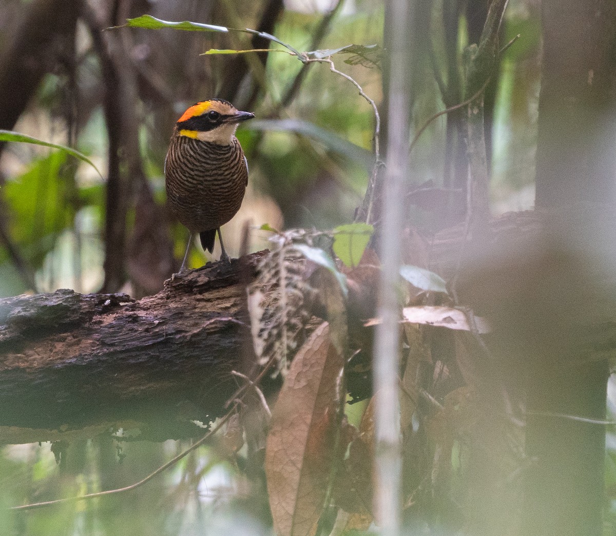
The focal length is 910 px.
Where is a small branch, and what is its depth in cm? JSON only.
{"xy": [139, 482], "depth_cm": 92.3}
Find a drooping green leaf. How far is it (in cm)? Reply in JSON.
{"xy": [198, 28], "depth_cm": 91.4}
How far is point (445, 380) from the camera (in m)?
0.964
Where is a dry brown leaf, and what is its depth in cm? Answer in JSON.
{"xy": [440, 319], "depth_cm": 88.0}
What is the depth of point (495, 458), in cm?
90.9
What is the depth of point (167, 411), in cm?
98.8
